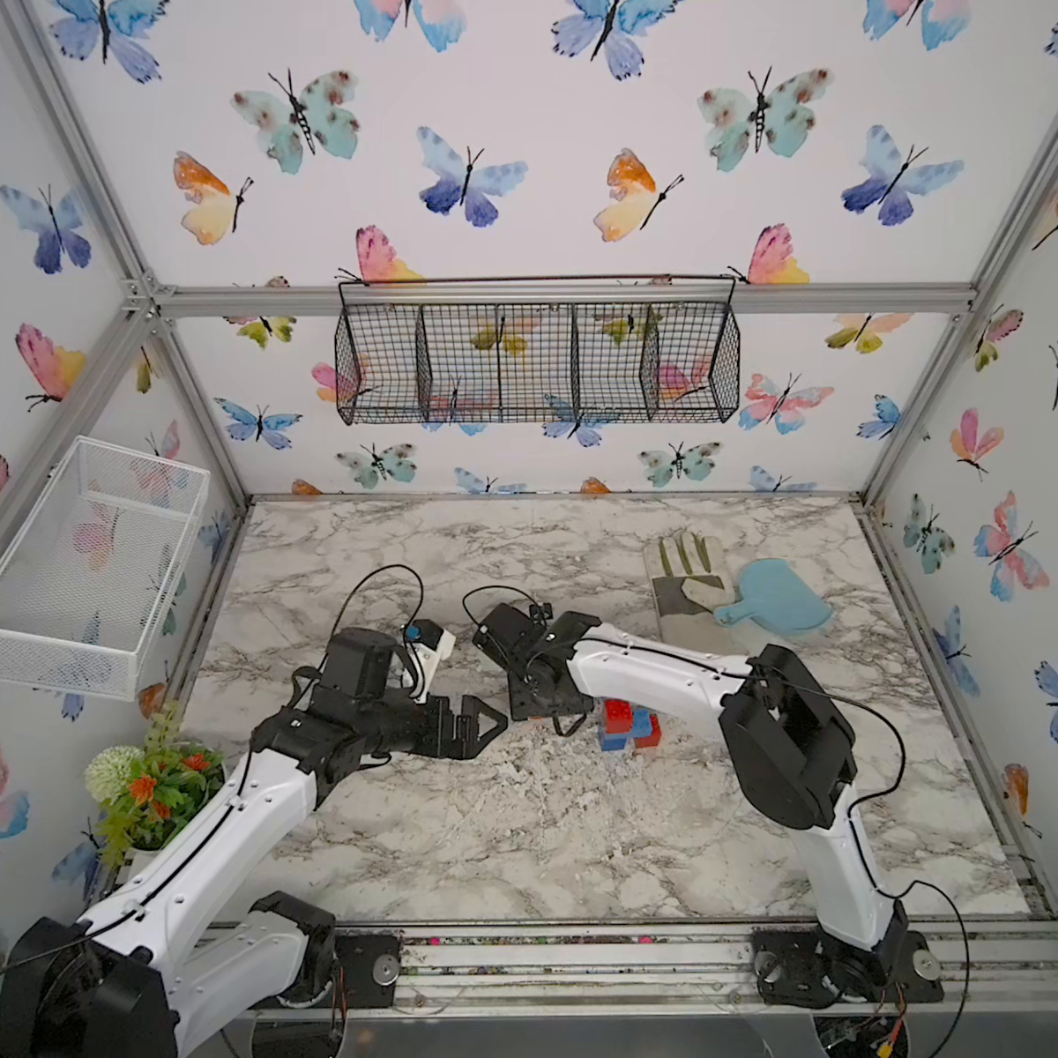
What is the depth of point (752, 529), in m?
1.184
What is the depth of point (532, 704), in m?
0.843
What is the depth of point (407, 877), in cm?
82.3
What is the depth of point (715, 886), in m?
0.815
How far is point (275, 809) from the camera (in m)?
0.521
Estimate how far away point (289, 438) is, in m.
1.174
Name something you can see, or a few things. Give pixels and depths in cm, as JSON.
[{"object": "grey white work glove", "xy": [701, 563], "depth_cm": 112.3}, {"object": "aluminium front rail", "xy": [621, 966], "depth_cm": 76.4}, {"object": "potted artificial flower plant", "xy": [146, 793], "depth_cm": 69.1}]
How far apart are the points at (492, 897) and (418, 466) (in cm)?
73.8
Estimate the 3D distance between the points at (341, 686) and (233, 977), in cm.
24.5
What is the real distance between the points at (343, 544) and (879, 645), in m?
0.894
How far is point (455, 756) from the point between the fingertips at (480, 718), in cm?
9.9
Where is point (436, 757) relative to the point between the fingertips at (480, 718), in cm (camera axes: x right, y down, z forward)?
-4.0, 1.6, -10.4
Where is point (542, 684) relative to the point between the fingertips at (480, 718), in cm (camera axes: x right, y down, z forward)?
7.1, -6.2, -11.0
